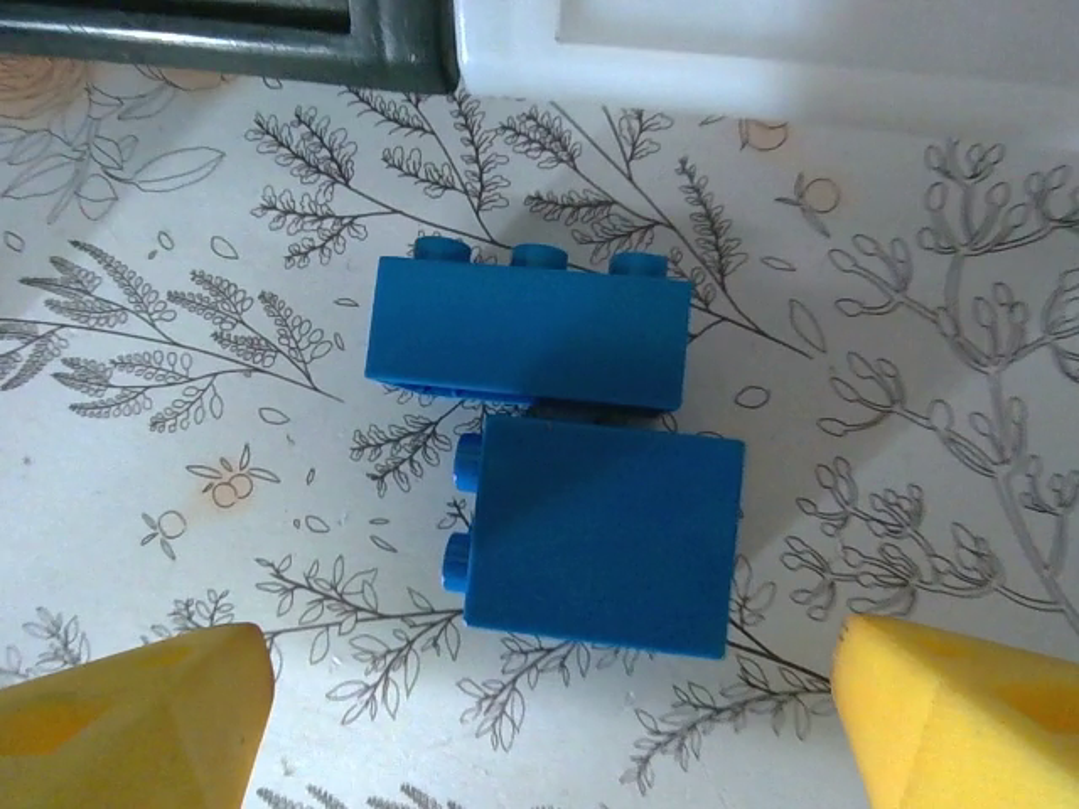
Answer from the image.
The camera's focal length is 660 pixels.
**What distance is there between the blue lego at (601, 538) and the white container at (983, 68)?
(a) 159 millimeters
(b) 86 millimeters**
b

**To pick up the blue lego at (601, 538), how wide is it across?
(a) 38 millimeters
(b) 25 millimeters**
a

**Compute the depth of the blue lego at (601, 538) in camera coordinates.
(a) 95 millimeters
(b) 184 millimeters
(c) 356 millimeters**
a

